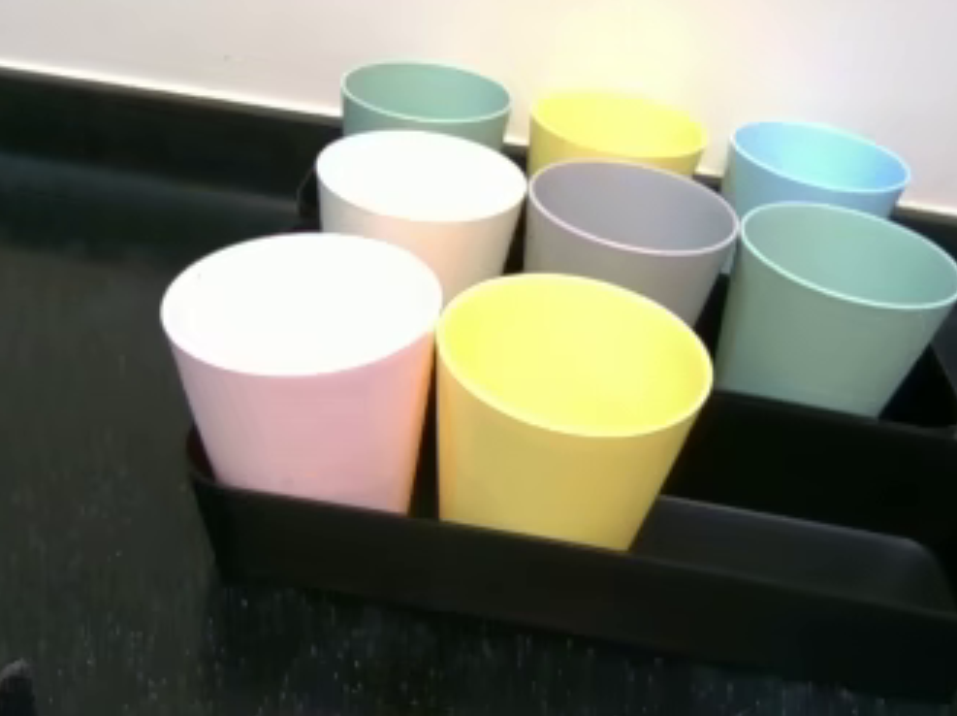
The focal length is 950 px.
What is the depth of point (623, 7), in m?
0.447
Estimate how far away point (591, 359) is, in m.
0.294
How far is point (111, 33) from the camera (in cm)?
49.4
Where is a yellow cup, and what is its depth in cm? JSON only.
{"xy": [577, 374], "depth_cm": 29.9}
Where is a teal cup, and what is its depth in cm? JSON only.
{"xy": [815, 362], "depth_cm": 31.1}
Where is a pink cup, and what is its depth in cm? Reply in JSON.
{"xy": [298, 315], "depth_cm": 29.0}
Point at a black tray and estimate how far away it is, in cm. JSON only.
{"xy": [842, 563], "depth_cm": 32.6}
